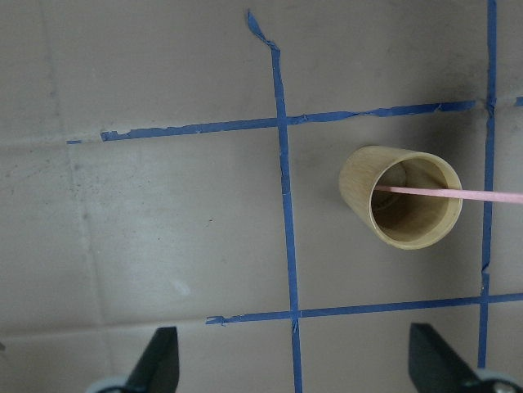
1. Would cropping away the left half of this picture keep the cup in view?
Yes.
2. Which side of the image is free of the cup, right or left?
Left.
